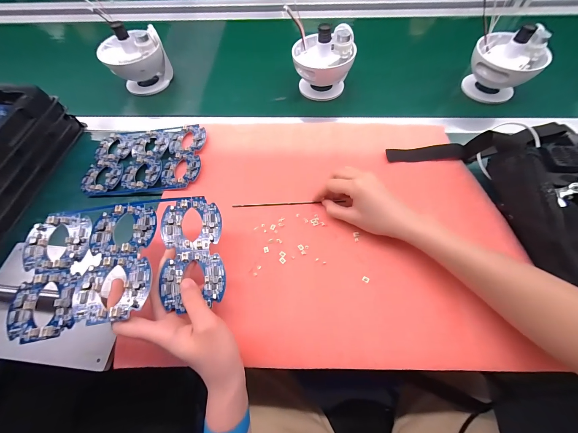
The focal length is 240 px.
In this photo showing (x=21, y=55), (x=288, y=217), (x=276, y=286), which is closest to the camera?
(x=276, y=286)

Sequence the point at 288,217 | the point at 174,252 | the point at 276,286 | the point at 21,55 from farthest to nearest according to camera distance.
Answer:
1. the point at 21,55
2. the point at 288,217
3. the point at 276,286
4. the point at 174,252

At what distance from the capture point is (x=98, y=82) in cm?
158.5

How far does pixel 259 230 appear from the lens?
1.148 ft

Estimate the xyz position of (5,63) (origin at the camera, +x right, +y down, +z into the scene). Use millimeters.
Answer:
(-1355, -731, 1168)

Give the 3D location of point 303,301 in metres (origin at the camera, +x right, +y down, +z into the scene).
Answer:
(0.018, 0.108, 0.310)

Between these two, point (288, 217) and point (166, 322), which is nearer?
point (166, 322)

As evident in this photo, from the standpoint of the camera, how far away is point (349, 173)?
0.34m

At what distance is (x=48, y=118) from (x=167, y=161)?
217mm

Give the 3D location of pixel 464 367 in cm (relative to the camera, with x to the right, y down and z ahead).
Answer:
(19.2, 16.6, 26.7)

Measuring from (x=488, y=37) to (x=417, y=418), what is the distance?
710 millimetres

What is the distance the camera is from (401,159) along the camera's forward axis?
405 millimetres

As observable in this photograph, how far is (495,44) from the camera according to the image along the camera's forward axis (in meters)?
0.47

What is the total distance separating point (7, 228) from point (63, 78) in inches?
63.07

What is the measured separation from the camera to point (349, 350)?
28.2cm

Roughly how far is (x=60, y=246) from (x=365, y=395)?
1.957ft

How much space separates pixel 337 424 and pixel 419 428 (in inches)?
8.53

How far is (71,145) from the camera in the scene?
45.7cm

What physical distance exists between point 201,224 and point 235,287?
0.300 feet

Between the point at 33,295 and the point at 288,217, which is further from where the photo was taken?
the point at 288,217

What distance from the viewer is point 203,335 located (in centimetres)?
22.9

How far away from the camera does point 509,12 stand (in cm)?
68.7

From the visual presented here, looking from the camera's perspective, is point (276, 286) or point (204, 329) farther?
point (276, 286)
